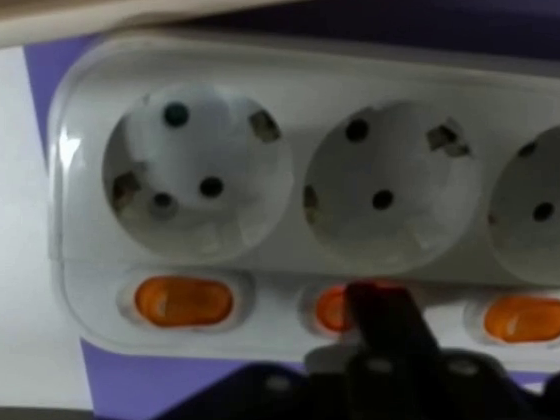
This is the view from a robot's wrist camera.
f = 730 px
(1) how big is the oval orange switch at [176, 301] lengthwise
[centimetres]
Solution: Approx. 2.2 cm.
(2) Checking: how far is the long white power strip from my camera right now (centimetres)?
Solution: Approx. 15.5 cm.
